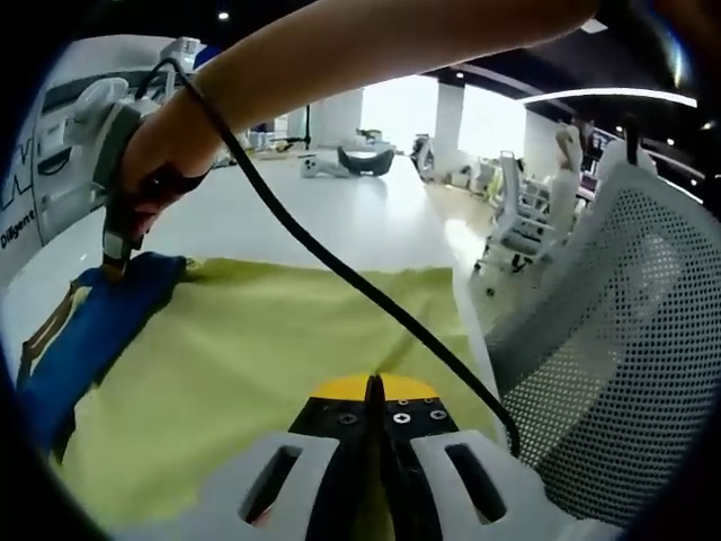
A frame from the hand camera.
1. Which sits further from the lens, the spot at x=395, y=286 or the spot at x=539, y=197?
The spot at x=539, y=197.
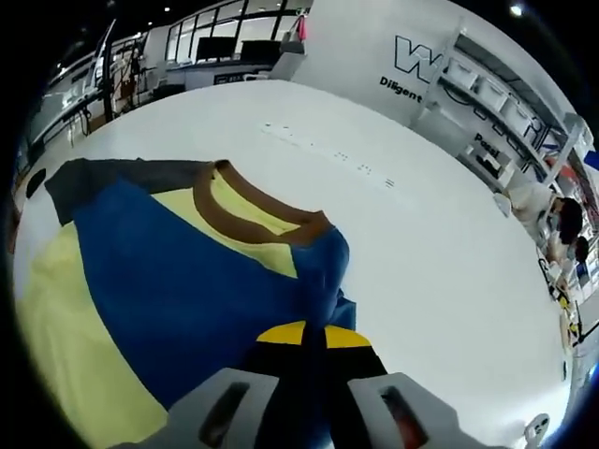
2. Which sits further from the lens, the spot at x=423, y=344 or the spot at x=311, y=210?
The spot at x=311, y=210.
